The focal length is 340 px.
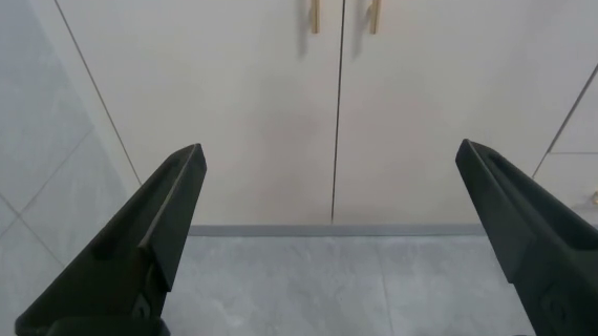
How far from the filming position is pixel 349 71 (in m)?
0.535

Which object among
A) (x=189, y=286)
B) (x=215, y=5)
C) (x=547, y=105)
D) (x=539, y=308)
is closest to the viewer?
(x=539, y=308)

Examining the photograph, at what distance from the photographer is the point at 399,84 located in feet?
1.796

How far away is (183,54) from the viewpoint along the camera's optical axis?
516 millimetres

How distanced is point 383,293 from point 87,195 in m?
0.651

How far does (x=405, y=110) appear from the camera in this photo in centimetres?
58.2

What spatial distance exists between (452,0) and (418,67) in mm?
102

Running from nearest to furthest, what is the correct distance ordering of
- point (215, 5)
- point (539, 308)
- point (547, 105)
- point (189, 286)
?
point (539, 308) < point (215, 5) < point (547, 105) < point (189, 286)

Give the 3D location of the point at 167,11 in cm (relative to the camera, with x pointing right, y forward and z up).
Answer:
(-18.1, 47.4, 21.7)

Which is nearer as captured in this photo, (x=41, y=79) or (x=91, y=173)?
(x=41, y=79)

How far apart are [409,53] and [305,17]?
165mm

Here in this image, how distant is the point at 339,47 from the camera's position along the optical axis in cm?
50.9

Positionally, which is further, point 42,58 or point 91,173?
point 91,173

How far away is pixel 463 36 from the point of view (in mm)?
492

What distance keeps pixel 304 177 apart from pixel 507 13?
0.433 metres

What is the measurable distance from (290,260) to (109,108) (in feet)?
1.750

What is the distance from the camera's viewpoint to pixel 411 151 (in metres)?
0.645

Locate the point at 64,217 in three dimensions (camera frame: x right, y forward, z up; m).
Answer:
(-0.362, 0.533, -0.077)

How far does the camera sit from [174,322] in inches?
30.23

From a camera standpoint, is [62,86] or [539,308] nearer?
[539,308]

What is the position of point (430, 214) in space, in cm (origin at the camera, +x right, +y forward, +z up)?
(30.1, 77.3, -10.6)

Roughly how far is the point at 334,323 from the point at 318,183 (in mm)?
325

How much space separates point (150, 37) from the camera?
0.499 metres
